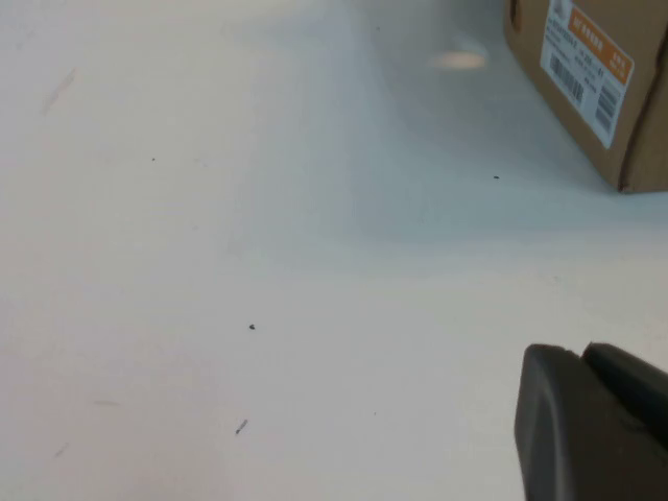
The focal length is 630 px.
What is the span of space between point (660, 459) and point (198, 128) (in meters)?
0.374

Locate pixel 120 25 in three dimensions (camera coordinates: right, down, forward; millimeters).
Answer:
(-177, -201, 538)

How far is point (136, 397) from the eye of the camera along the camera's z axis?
256mm

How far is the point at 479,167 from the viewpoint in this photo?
14.32 inches

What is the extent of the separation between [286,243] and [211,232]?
0.041m

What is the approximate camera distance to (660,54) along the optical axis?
291 millimetres

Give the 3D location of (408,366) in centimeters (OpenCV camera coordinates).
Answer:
(3.2, 4.2, 26.1)

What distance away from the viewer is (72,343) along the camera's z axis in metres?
0.279

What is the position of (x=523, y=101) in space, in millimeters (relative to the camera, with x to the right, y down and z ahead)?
(126, -106, 415)

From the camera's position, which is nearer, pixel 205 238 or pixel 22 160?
pixel 205 238

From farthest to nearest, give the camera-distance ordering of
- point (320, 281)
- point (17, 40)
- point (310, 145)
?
point (17, 40) → point (310, 145) → point (320, 281)

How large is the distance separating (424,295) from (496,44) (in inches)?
10.77

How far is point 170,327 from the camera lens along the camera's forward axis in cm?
28.4

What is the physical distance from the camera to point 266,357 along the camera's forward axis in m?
0.268

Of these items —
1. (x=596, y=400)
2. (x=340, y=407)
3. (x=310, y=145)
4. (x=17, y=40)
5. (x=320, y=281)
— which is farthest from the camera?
(x=17, y=40)

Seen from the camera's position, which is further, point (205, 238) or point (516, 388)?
point (205, 238)

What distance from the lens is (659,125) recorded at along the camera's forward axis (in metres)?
0.310

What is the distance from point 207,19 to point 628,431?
0.534 m

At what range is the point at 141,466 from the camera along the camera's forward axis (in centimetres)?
23.3

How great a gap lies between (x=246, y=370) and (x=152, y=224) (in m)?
0.116

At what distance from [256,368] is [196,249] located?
0.086 meters

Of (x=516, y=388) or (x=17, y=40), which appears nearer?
(x=516, y=388)

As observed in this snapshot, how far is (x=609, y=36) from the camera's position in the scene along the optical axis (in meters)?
0.333
